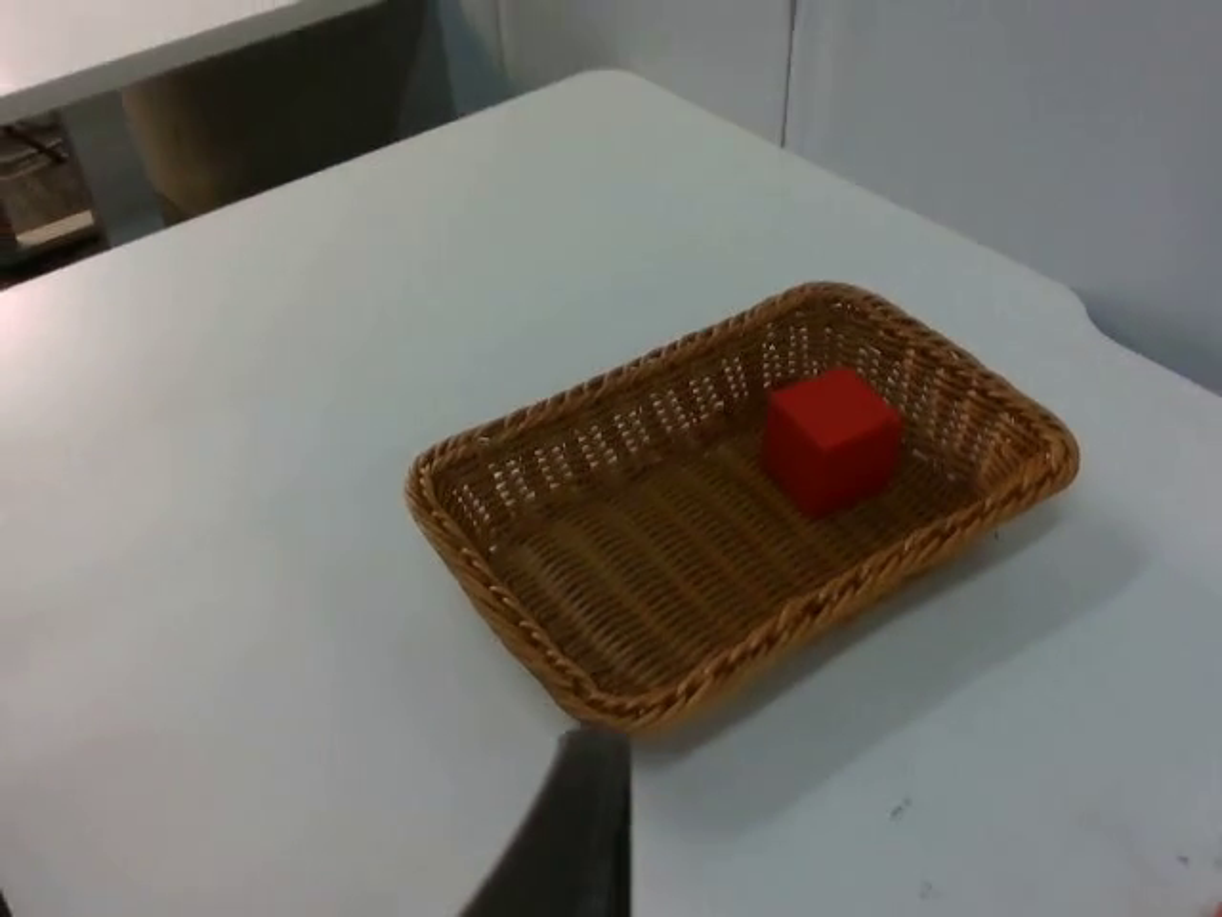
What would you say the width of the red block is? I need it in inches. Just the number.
3.0
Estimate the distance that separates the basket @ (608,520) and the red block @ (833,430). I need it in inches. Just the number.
4.9
